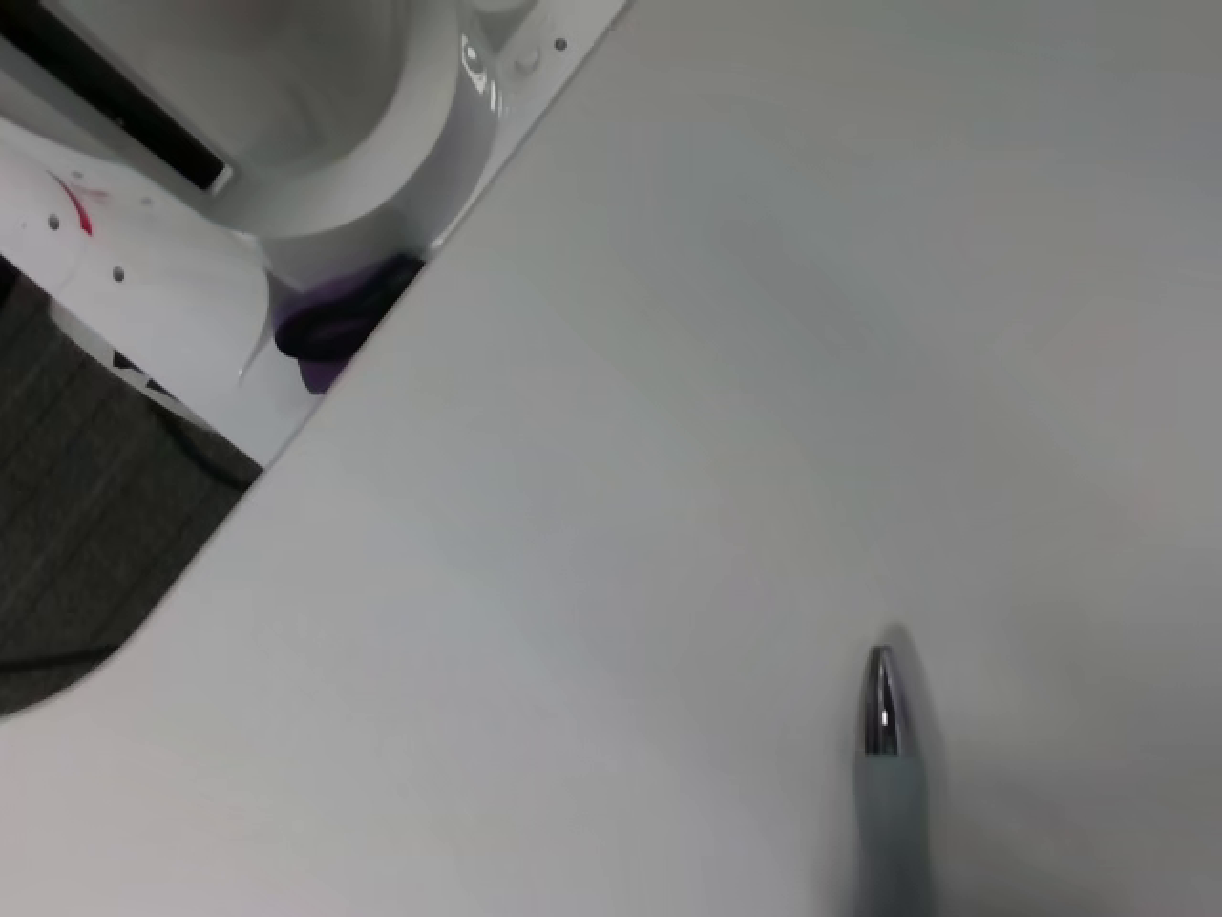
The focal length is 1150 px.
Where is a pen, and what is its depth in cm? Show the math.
Location: (884, 765)
Endpoints: (854, 781), (926, 780)
Apparent span = √((926 − 854)² + (781 − 780)²) = 72 px
Physical span ≈ 1.1 cm
Depth = focal length × physical span / apparent span = 1150 × 1.1 / 72 = 17.6 cm
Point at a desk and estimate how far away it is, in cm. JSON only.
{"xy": [726, 342], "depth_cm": 19.6}
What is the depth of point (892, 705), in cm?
17.9
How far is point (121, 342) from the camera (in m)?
0.75
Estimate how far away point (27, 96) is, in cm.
46.1
